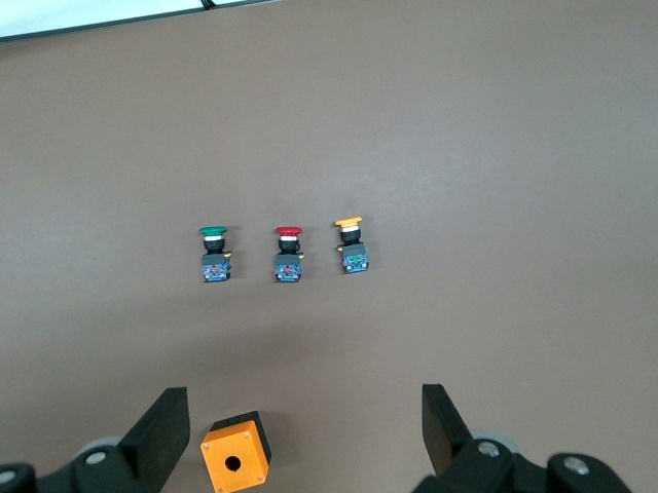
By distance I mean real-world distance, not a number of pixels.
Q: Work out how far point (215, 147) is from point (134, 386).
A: Around 15.0 in
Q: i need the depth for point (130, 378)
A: Around 23.6 in
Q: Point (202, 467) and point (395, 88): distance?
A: Around 25.2 in
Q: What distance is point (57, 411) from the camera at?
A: Around 23.6 in
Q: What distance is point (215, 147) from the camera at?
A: Around 23.0 in
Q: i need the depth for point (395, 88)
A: Around 22.8 in
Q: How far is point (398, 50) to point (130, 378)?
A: Around 24.9 in
